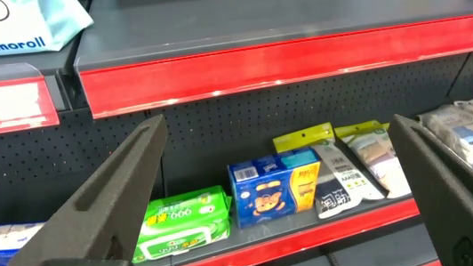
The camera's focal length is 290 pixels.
Would moving the light blue printed pack at column 31, row 16 a bit to the left, as the camera sees it, bring it sideways closer to the green wipes pack at column 185, row 224?
No.
Pushing the light blue printed pack at column 31, row 16 away from the green wipes pack at column 185, row 224: left or right, camera view?
Left.
Does the light blue printed pack at column 31, row 16 fail to be farther from the lens than the green wipes pack at column 185, row 224?
Yes.
